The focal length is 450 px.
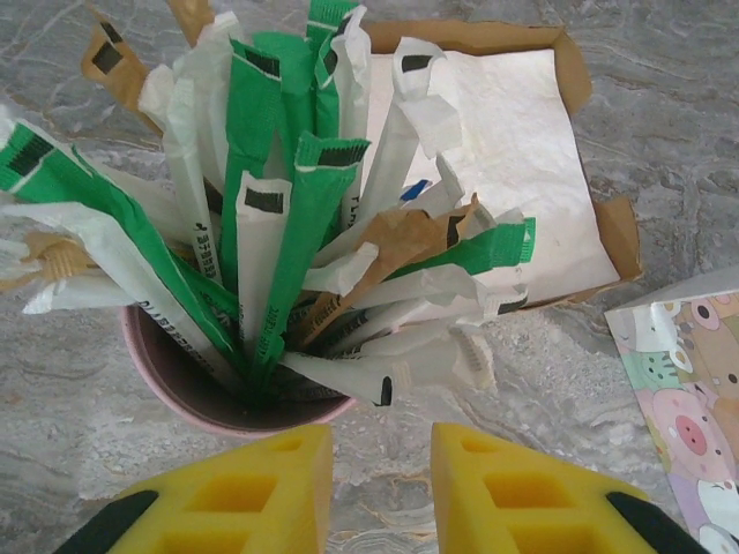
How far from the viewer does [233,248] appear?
160 mm

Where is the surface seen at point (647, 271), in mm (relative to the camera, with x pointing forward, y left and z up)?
(389, -235, 5)

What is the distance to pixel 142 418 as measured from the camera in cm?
29.0

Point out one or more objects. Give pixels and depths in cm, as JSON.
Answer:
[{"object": "pink cup", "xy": [174, 382], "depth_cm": 17.0}, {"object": "napkin box", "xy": [508, 151], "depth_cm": 34.8}]

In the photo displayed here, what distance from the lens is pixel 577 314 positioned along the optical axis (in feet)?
1.206

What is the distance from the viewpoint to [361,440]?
31.5cm

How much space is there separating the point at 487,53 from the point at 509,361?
0.807 feet

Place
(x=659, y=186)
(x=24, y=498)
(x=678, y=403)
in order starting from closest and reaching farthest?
(x=24, y=498) < (x=678, y=403) < (x=659, y=186)

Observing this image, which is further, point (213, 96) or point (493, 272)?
point (493, 272)

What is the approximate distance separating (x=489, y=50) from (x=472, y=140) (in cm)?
8.3

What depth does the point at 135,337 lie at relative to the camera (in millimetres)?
157

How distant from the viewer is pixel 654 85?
43.1cm

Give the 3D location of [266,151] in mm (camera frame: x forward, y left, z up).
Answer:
(131, 32, 37)

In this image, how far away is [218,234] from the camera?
0.533 ft

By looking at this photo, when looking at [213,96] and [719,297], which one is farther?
[719,297]

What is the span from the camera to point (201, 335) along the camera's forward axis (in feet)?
0.598

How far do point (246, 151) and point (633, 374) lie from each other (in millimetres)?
352

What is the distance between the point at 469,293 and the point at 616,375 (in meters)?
0.316
